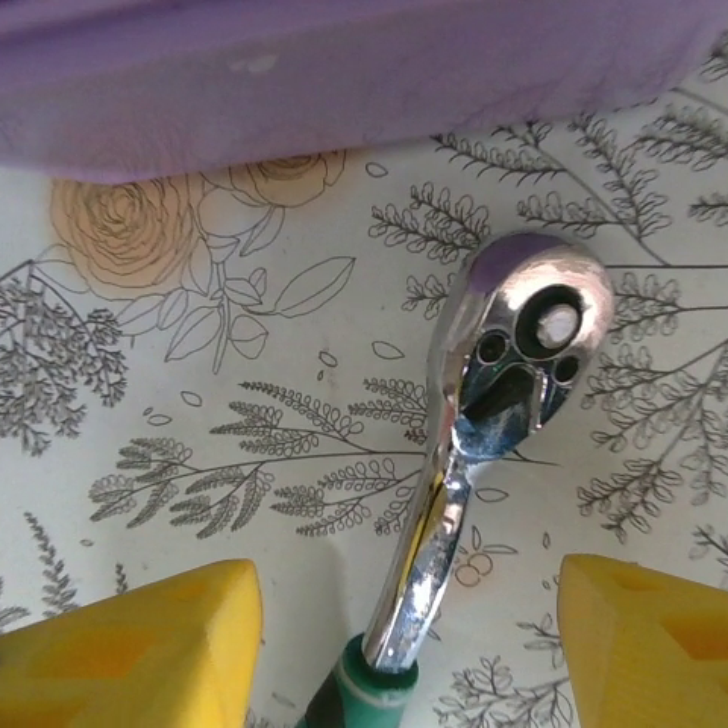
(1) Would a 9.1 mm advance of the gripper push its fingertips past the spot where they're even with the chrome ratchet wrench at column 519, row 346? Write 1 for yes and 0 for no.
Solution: 0
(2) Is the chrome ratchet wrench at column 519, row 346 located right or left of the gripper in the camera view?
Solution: right
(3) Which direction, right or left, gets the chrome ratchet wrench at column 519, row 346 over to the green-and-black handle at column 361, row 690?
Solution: left
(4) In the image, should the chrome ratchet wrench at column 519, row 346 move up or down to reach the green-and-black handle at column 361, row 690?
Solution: down
